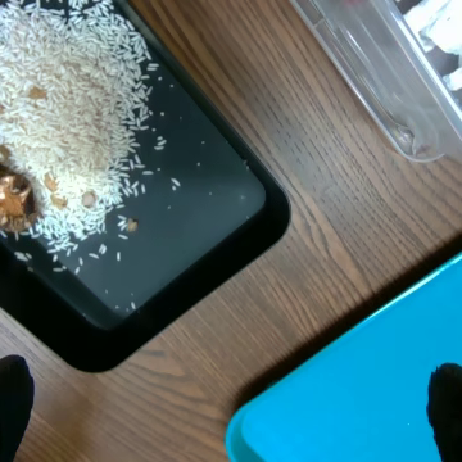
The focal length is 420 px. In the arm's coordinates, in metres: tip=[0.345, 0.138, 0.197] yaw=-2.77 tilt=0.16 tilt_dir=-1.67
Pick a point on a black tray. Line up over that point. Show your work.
Black tray: at (212, 223)
Spot straight below the gripper: (211, 190)
Gap right in the picture ≈ 0.000 m
Gap up in the picture ≈ -0.024 m
Picture right, in the arm's axes = (cos(yaw), sin(yaw)) = (cos(-2.77), sin(-2.77)) = (-0.932, -0.363)
Picture up, in the arm's axes = (-sin(yaw), cos(yaw)) = (0.363, -0.932)
Move = gap right × picture right + gap up × picture up = 0.000 × (-0.932, -0.363) + (-0.024) × (0.363, -0.932) = (-0.009, 0.022) m
Target = tip + move = (0.345, 0.138) + (-0.009, 0.022) = (0.336, 0.160) m
Distance to move = √((-0.009)² + 0.022²) = 0.024 m
Lined up to begin with (within 0.02 m)? 0.024 ≥ 0.02, so no
